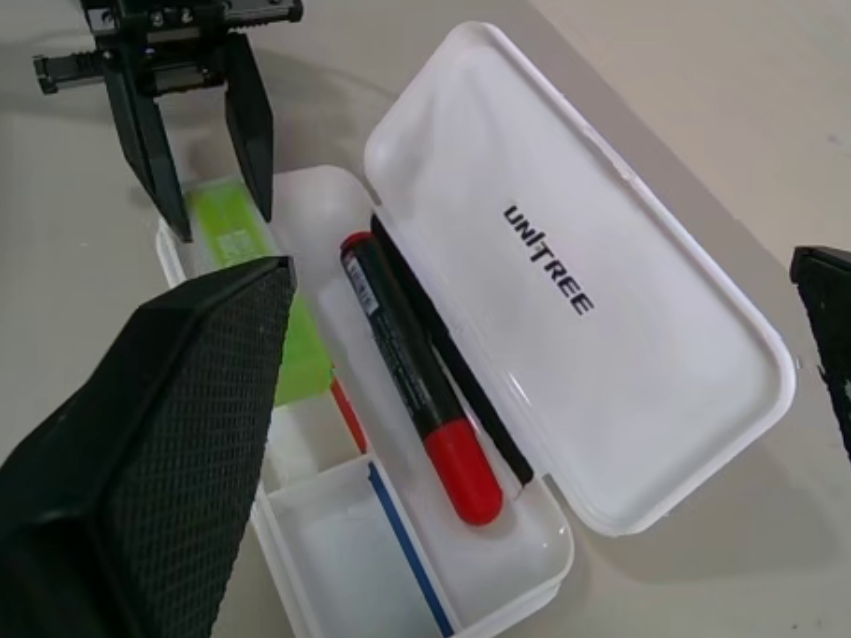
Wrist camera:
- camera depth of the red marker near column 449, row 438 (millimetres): 247
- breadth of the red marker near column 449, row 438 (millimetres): 16
